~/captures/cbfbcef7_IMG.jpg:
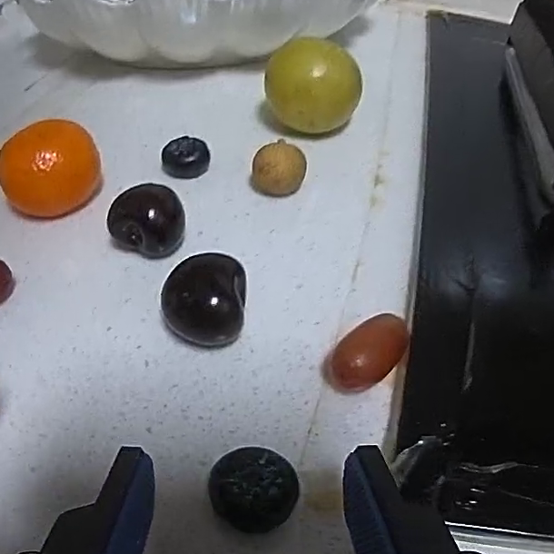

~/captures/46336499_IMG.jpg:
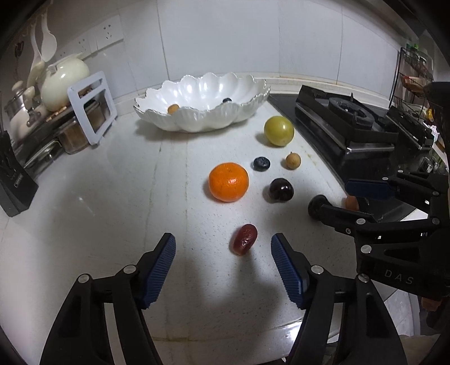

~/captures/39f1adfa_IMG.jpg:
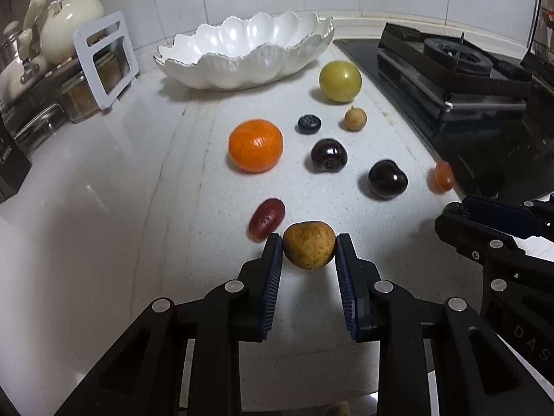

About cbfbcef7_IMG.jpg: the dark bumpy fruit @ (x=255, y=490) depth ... 13.1 centimeters
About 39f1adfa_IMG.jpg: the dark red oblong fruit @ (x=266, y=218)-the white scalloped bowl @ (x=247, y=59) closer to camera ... the dark red oblong fruit
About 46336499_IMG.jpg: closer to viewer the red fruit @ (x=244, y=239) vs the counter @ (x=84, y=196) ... the red fruit
